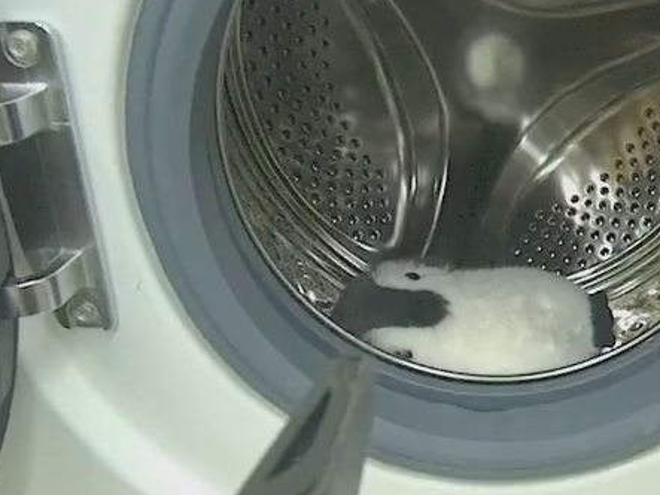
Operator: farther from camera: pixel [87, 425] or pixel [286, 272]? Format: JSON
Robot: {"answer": "pixel [286, 272]"}
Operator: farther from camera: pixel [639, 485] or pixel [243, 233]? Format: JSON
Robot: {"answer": "pixel [243, 233]"}
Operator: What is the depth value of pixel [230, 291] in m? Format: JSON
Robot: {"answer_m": 0.387}
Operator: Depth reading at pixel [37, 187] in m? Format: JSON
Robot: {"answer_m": 0.378}
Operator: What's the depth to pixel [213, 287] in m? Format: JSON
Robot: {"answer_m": 0.387}
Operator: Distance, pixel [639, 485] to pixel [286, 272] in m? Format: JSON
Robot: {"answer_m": 0.253}
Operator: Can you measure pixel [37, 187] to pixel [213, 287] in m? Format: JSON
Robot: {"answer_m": 0.086}
